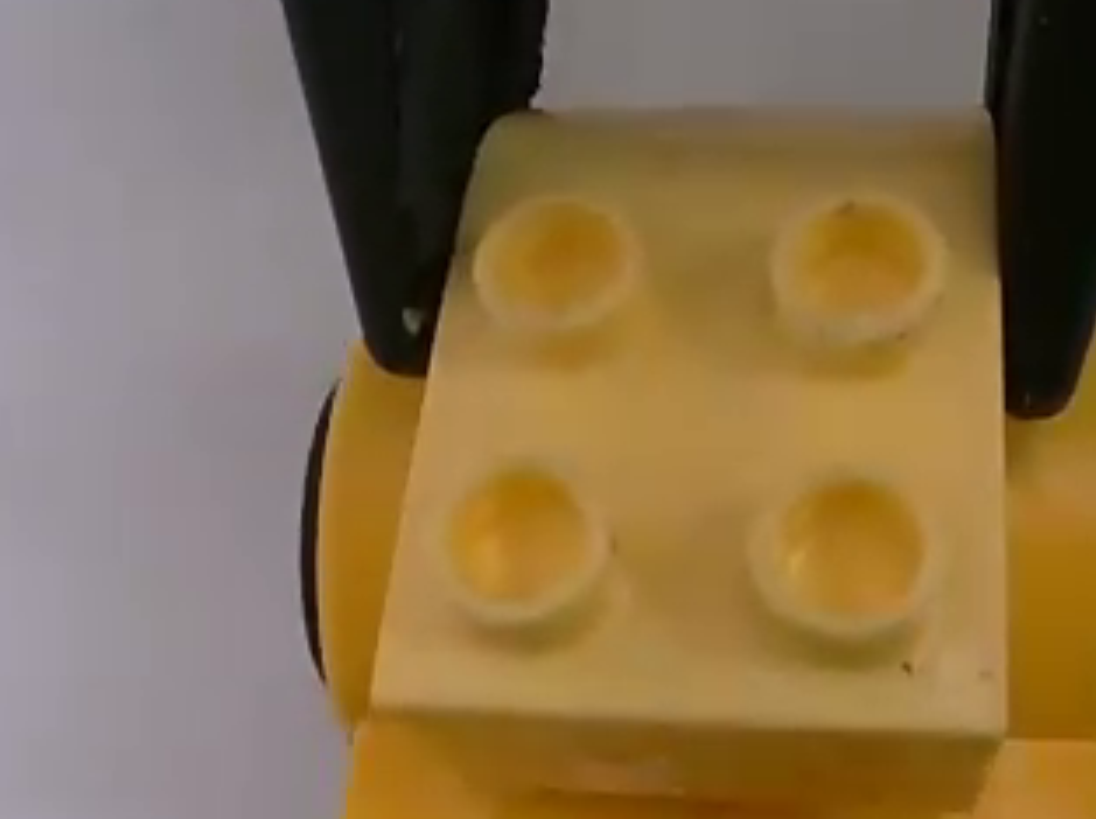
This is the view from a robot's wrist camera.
[INFO] the hollow yellow plastic block at column 702, row 565_width: 3.4 cm
